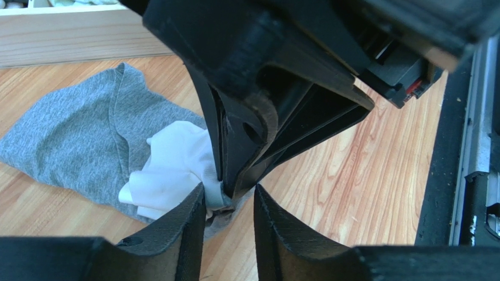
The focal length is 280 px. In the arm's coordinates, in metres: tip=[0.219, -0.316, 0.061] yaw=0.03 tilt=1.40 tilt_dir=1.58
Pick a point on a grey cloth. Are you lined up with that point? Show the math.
Grey cloth: pixel (74, 144)
Going straight down, the gripper lands at: (229, 191)
Error right in the image ≈ -0.106 m
Error up in the image ≈ 0.043 m
Image right, in the arm's axes = (cos(yaw), sin(yaw)) = (cos(0.03), sin(0.03)) = (1.000, 0.030)
Image up, in the arm's axes = (-sin(yaw), cos(yaw)) = (-0.030, 1.000)
Move = error right × image right + error up × image up = -0.106 × (1.000, 0.030) + 0.043 × (-0.030, 1.000) = (-0.107, 0.040) m
New position = tip + move = (0.219, -0.316) + (-0.107, 0.040) = (0.112, -0.276) m
Length of the move = √((-0.107)² + 0.040²) = 0.114 m
Lined up (within 0.02 m)? 0.114 ≥ 0.02, so no
